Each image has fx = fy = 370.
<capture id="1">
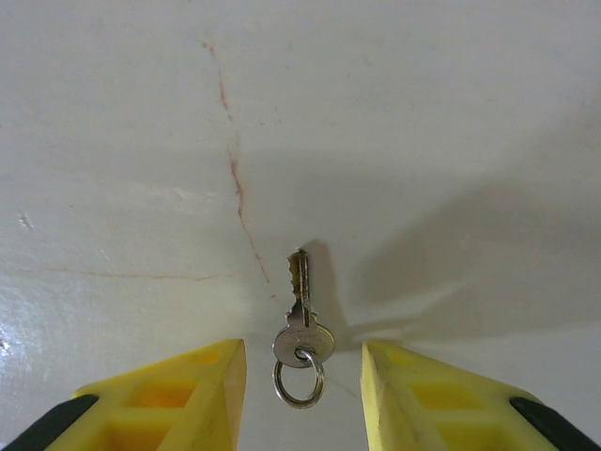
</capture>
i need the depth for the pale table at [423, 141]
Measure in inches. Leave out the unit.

2.9

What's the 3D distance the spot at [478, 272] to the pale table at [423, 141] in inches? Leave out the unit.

1.3

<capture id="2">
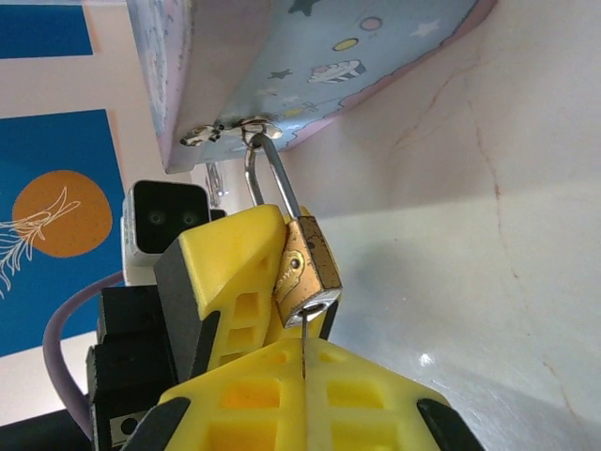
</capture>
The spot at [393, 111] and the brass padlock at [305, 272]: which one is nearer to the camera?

brass padlock at [305, 272]

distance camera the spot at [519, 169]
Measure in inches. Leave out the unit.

3.6

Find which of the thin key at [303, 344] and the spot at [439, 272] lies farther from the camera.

spot at [439, 272]

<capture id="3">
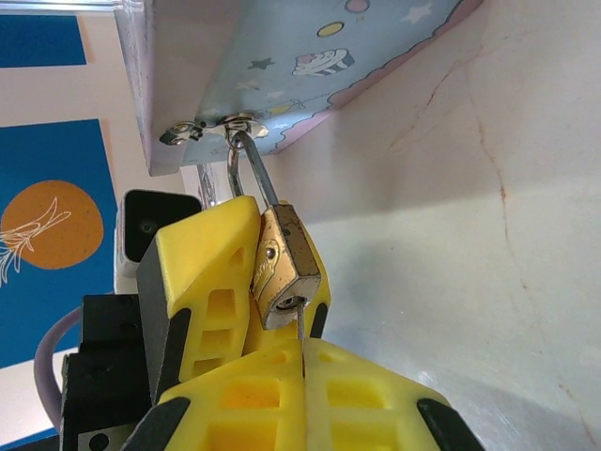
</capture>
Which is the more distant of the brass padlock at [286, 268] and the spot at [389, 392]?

brass padlock at [286, 268]

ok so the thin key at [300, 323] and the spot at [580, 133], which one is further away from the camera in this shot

thin key at [300, 323]

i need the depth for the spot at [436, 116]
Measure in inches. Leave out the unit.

4.1

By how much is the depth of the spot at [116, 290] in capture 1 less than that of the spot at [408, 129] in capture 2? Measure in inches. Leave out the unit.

0.9

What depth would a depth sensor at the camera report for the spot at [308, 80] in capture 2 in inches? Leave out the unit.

4.2

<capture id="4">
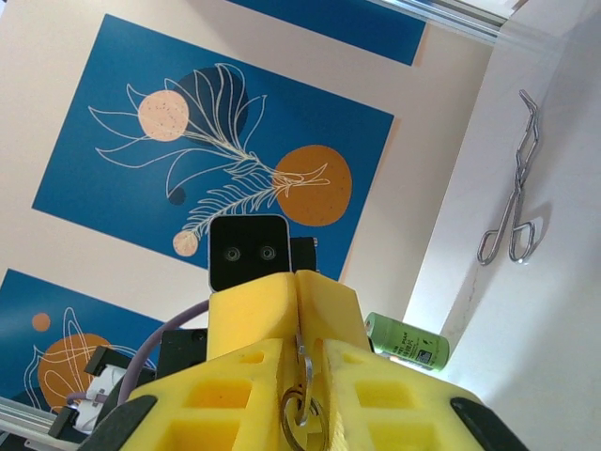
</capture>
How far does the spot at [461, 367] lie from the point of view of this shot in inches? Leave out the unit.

17.6

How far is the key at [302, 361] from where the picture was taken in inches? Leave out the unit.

3.6

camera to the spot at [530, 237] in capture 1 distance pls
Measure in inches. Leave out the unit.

3.1

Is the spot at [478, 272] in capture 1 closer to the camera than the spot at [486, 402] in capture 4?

Yes.

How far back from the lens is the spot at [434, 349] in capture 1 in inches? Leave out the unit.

3.7

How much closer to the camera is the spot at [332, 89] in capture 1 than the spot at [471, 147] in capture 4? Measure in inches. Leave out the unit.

22.6

